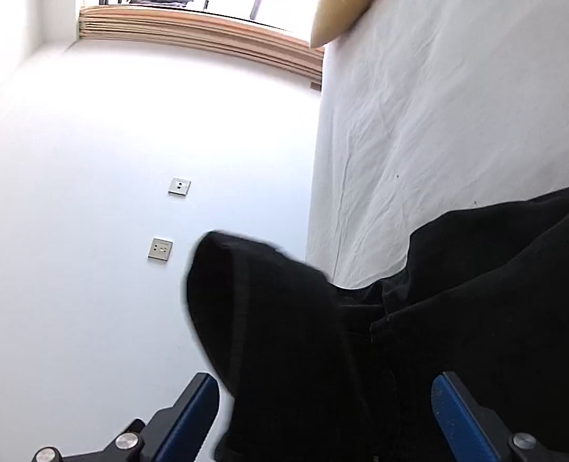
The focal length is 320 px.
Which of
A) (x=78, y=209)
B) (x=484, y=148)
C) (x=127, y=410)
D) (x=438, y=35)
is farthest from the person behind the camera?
(x=78, y=209)

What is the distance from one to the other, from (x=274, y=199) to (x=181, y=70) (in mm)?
1283

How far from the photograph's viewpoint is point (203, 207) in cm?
158.0

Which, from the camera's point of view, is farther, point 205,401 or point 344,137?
point 344,137

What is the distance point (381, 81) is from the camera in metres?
0.473

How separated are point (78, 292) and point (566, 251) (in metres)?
1.539

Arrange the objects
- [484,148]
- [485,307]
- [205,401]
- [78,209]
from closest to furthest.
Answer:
[205,401] → [485,307] → [484,148] → [78,209]

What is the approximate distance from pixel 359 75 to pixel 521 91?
1.473 feet

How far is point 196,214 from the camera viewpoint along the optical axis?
1.551 m

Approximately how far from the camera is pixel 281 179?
180.9cm

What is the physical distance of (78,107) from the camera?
166.2cm

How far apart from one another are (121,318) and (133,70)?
175.9 centimetres

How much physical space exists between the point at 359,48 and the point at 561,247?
27.45 inches

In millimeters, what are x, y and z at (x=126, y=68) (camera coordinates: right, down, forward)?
(-1177, -1236, 1930)

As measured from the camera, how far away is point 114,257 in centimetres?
132.6

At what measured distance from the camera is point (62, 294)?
116.6cm

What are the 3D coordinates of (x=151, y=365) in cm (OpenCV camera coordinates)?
(-56.7, 52.4, 115.1)

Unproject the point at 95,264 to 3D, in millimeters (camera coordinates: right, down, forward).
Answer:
(-876, 114, 1281)

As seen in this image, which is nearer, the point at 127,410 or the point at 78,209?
the point at 127,410

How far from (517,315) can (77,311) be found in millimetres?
1491

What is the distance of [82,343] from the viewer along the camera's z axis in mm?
1104

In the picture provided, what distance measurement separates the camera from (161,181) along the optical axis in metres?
1.582

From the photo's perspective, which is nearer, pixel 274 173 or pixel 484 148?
pixel 484 148
